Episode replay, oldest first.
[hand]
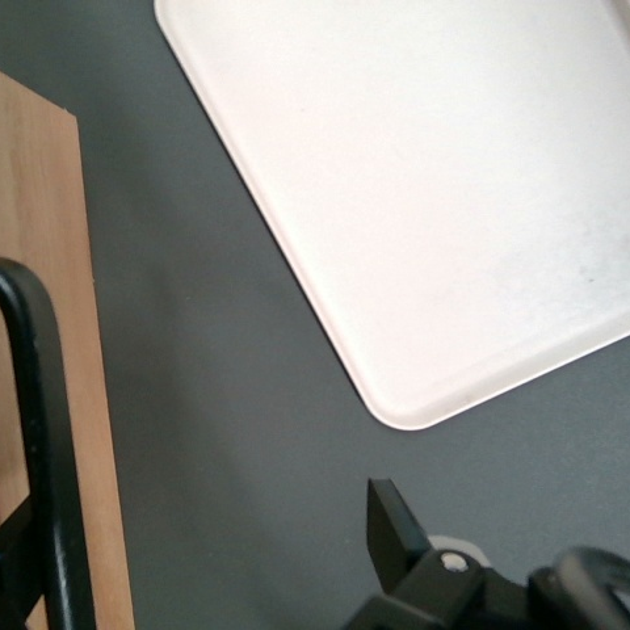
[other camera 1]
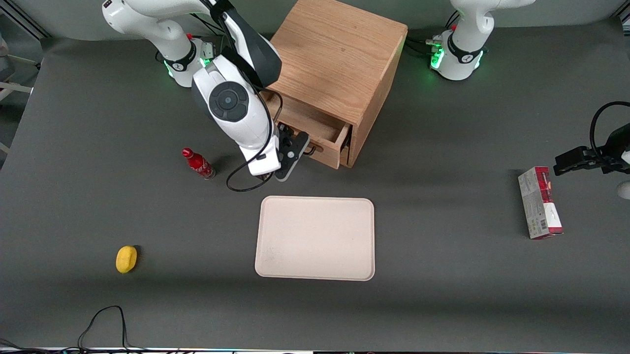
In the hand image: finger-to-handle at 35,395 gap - 6 centimetres
